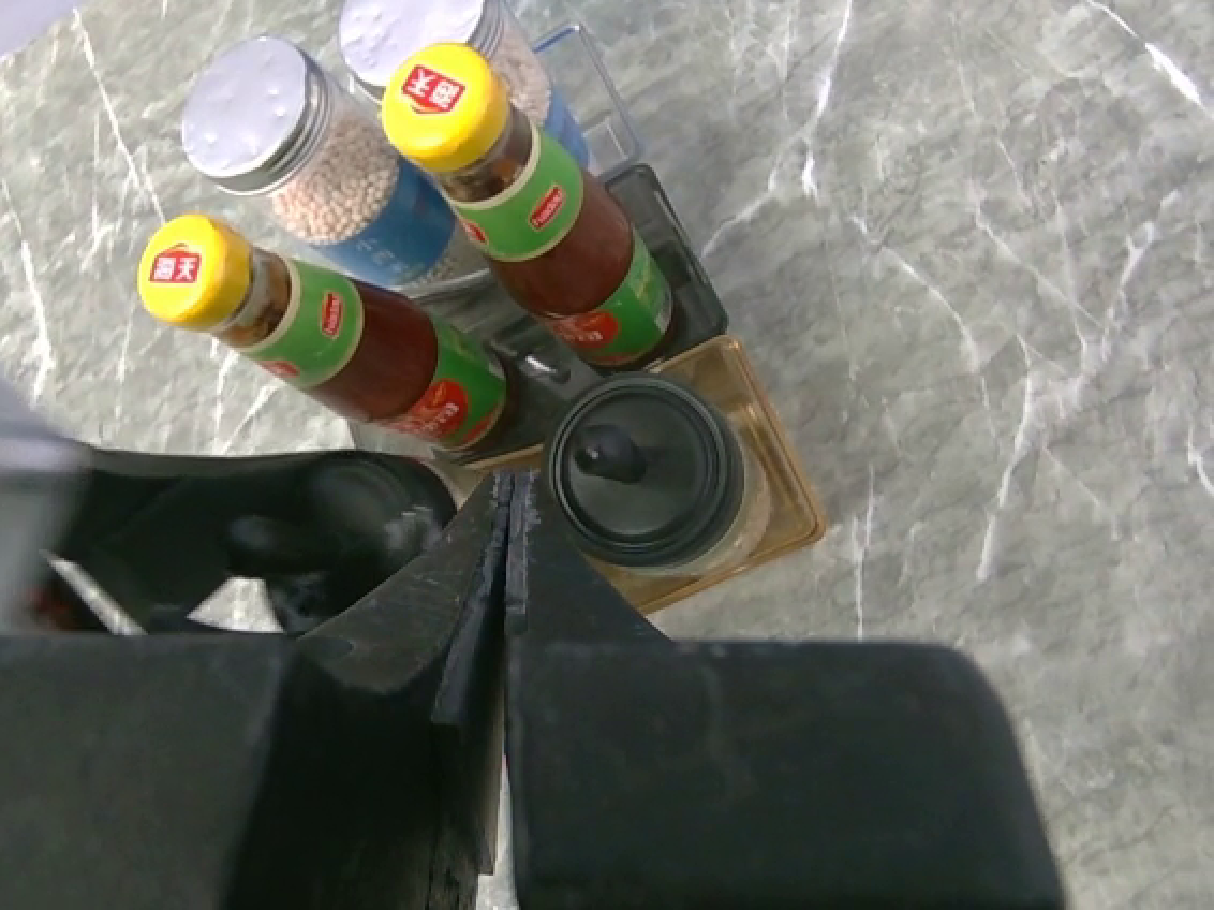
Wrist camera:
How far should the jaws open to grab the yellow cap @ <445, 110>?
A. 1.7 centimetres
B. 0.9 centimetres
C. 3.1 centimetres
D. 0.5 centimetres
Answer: C
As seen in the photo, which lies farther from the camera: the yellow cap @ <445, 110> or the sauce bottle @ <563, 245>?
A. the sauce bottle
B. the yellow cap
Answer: A
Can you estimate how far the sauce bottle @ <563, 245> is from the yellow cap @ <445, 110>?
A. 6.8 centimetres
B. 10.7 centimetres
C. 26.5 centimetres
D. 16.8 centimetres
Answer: A
